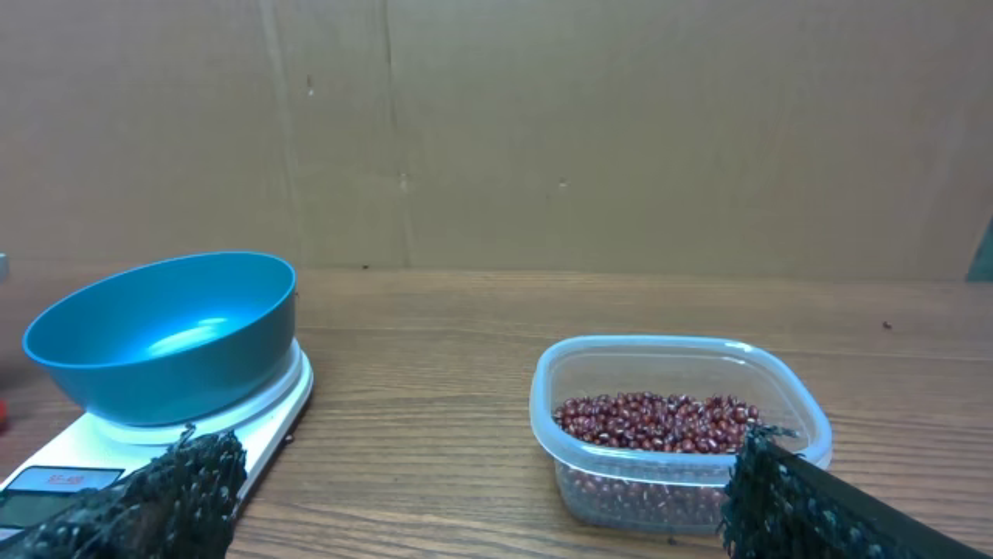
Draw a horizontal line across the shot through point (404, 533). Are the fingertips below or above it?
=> The fingertips appear above point (404, 533) in the shot.
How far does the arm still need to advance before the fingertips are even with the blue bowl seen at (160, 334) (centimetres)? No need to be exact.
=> Something like 28 cm.
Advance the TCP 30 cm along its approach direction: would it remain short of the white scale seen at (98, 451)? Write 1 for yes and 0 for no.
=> 0
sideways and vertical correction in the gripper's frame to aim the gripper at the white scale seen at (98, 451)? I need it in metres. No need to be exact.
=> You'd move 0.26 m to the left and 0.17 m down.
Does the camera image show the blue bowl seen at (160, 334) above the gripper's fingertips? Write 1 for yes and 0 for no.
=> 1.
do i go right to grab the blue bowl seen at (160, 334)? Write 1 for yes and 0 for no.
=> 0
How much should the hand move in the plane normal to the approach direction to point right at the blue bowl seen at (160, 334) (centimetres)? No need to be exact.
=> Aligning the claw with the blue bowl seen at (160, 334) in gripper coordinates takes 27 cm to the left and 14 cm down.
